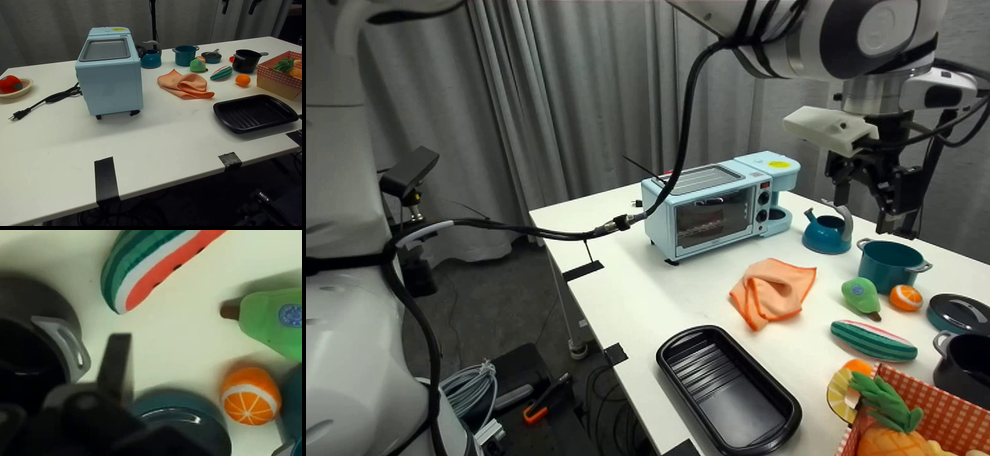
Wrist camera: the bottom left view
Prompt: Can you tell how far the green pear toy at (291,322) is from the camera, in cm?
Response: Roughly 41.5 centimeters.

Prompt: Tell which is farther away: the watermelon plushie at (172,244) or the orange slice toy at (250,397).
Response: I'd go with the orange slice toy.

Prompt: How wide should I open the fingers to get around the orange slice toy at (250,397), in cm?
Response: roughly 5.4 centimeters

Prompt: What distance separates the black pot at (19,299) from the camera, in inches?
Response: The depth is 15.3 inches.

